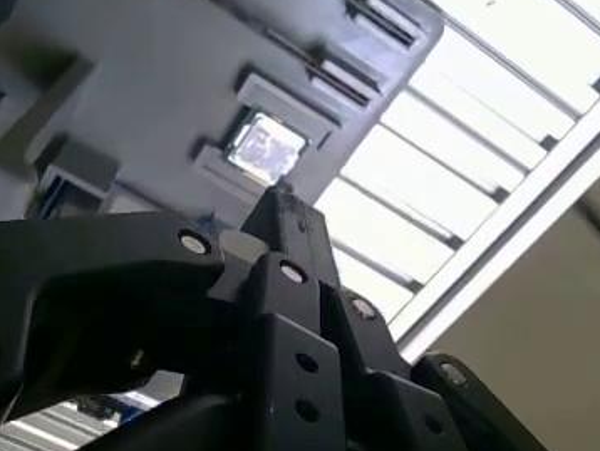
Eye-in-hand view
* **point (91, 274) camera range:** 9.0 cm.
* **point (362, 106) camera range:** 35.8 cm.
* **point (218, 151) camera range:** 36.3 cm.
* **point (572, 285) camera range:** 145.9 cm.
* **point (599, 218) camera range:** 64.3 cm.
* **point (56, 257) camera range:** 8.9 cm.
